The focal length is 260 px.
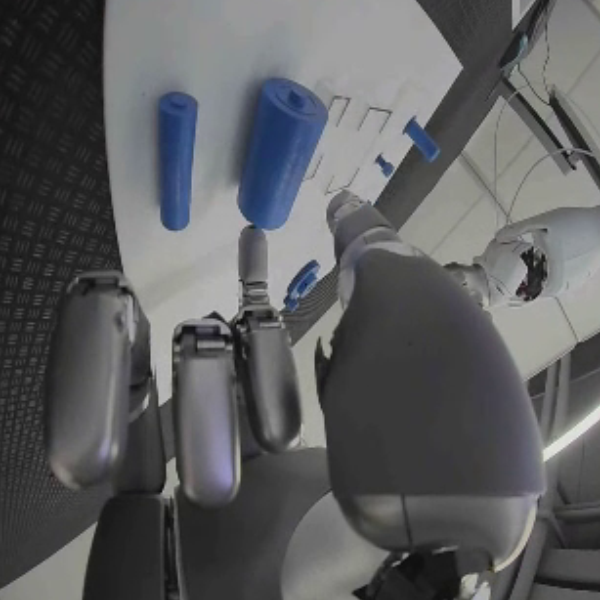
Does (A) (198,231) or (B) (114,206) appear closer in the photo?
(B) (114,206)

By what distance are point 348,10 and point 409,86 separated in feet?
0.418

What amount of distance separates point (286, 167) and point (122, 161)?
0.069 metres

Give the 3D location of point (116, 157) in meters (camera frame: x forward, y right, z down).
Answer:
(0.079, -0.069, -0.042)

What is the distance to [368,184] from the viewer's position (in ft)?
1.007

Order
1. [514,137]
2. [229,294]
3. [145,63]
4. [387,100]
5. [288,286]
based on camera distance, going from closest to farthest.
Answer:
1. [145,63]
2. [387,100]
3. [229,294]
4. [288,286]
5. [514,137]

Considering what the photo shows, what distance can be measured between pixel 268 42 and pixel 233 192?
7.2 centimetres

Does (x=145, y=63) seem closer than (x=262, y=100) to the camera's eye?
Yes

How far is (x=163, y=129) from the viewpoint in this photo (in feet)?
0.260

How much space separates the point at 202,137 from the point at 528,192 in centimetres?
168.2

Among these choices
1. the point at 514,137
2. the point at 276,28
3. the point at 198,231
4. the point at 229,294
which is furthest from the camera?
the point at 514,137

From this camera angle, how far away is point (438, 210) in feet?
4.910

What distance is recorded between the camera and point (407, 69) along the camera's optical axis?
0.173 meters

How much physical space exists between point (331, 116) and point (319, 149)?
22 millimetres

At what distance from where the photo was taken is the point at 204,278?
0.626 ft

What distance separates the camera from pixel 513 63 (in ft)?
1.230

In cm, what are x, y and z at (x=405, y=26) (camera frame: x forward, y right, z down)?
(13.2, 7.0, -14.9)

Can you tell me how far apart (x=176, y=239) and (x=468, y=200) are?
1697 millimetres

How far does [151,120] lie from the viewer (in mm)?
80

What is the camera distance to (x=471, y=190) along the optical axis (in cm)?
132.1

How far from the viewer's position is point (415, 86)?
0.667 ft

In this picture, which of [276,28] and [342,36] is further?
[342,36]

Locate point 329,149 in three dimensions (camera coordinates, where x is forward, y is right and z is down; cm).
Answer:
(16.4, 1.9, -8.0)
